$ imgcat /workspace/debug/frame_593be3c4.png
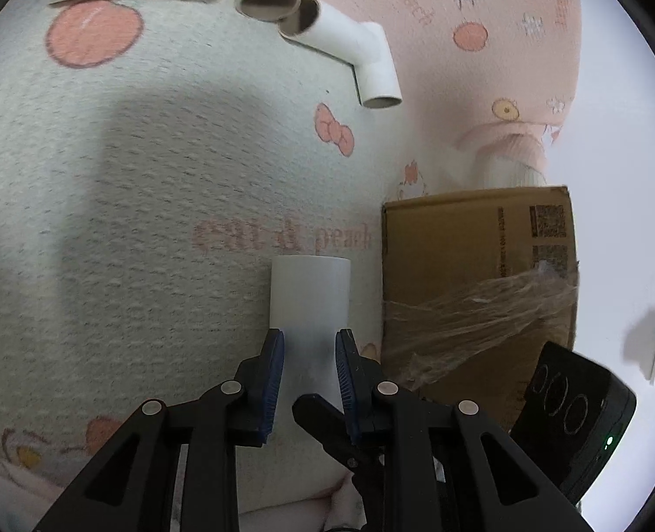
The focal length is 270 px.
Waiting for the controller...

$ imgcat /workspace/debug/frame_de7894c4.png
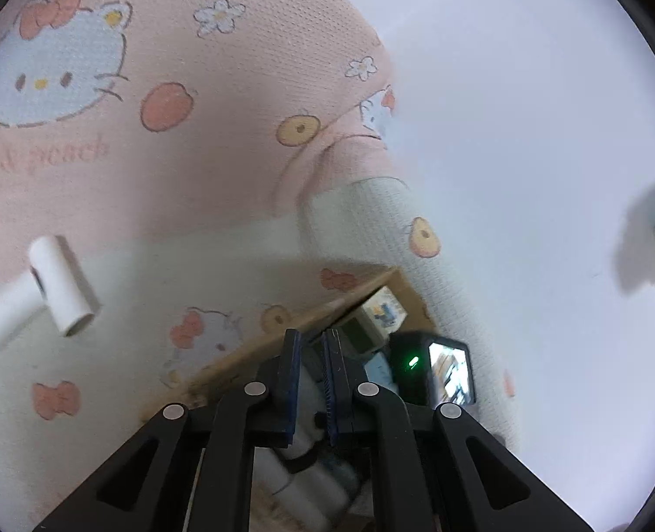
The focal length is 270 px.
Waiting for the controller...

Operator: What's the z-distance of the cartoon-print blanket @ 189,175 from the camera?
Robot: 12.6 in
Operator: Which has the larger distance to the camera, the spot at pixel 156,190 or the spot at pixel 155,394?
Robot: The spot at pixel 156,190
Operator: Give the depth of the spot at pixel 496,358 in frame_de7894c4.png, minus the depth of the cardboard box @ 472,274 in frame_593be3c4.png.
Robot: 4.1 in
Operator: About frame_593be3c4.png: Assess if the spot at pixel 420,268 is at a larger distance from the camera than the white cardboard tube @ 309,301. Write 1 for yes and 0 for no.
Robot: 1
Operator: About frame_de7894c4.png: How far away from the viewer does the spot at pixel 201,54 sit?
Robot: 8.2 in
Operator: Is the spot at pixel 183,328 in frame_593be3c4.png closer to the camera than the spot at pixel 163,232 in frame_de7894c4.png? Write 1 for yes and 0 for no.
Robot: 1
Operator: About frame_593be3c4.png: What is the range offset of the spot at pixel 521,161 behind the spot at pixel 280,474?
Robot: 10.0 in
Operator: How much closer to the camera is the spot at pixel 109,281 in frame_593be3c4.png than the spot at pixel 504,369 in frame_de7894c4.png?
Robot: 9.3 in
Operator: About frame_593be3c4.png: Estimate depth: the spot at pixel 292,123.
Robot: 6.4 in
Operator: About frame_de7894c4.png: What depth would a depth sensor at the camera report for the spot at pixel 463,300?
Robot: 13.0 in
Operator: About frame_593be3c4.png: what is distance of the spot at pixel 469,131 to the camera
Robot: 18.4 in
